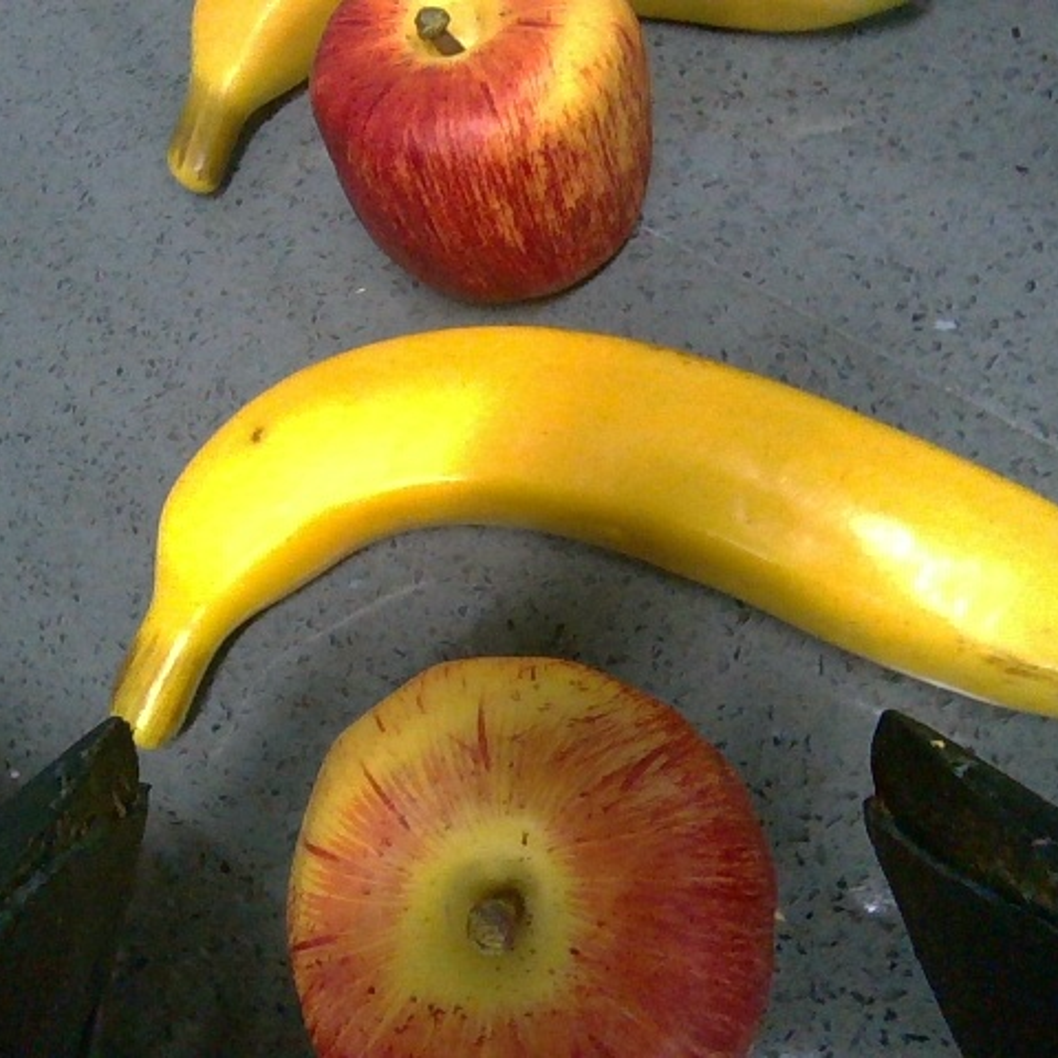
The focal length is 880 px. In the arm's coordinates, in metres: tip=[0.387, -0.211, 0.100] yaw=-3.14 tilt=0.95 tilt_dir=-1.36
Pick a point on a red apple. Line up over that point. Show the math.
Red apple: pixel (527, 882)
Spot straight below the gripper: (498, 742)
Error right in the image ≈ 0.003 m
Error up in the image ≈ -0.017 m
Image right, in the arm's axes = (cos(yaw), sin(yaw)) = (cos(-3.14), sin(-3.14)) = (-1.000, -0.002)
Image up, in the arm's axes = (-sin(yaw), cos(yaw)) = (0.002, -1.000)
Move = error right × image right + error up × image up = 0.003 × (-1.000, -0.002) + (-0.017) × (0.002, -1.000) = (-0.003, 0.017) m
New position = tip + move = (0.387, -0.211) + (-0.003, 0.017) = (0.384, -0.194) m
Distance to move = √((-0.003)² + 0.017²) = 0.017 m
Lined up before moving (within 0.02 m)? 0.017 < 0.02, so yes
